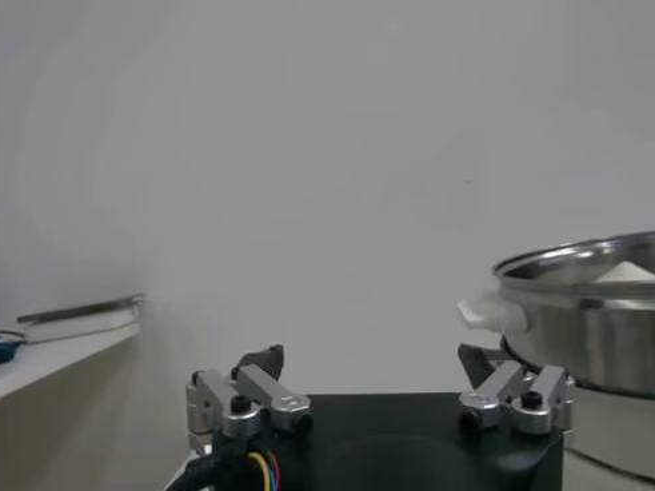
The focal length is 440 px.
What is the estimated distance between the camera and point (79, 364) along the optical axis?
683 millimetres

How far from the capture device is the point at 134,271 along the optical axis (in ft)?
2.214

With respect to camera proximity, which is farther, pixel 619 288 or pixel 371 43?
pixel 371 43

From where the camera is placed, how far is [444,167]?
2.092 ft

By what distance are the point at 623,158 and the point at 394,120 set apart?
0.343 metres

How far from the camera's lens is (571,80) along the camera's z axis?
618 millimetres

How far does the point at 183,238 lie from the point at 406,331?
0.363m

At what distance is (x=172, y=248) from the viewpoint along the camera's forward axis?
2.196ft

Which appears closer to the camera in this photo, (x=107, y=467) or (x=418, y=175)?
(x=418, y=175)

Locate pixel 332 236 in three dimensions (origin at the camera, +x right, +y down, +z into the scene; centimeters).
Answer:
(0.9, -1.3, 65.4)

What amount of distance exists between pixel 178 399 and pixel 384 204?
0.433 metres

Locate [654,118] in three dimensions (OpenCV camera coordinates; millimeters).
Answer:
(478, -186, 613)

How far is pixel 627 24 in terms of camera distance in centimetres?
60.6

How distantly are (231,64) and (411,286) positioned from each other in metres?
0.420

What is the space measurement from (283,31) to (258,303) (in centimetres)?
40.1

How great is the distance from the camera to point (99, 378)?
2.250 feet

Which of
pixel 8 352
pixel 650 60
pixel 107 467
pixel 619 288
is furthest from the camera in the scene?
pixel 107 467

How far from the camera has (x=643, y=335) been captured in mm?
248

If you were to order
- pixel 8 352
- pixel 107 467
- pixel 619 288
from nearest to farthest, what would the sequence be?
pixel 619 288
pixel 8 352
pixel 107 467

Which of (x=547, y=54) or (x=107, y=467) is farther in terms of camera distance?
(x=107, y=467)

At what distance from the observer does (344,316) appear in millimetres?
661

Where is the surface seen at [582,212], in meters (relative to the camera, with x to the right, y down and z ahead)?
(0.379, -0.048, 0.630)

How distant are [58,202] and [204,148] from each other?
239 millimetres
